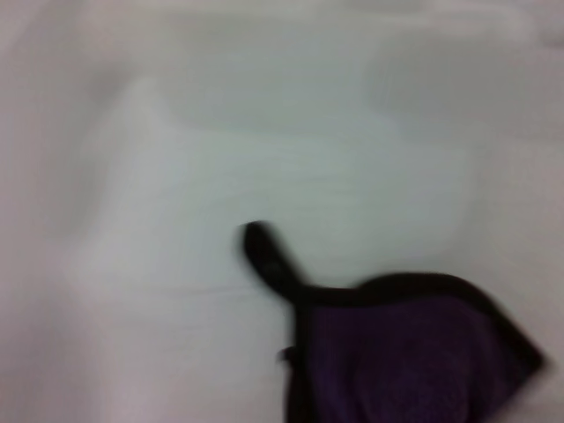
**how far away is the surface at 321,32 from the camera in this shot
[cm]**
28.2 cm

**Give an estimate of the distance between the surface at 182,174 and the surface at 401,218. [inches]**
4.1 in

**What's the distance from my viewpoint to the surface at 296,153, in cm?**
25.7 cm

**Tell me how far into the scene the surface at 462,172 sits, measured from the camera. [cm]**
25.5 cm

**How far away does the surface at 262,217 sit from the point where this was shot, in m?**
0.244 m

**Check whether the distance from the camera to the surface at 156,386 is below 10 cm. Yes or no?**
no

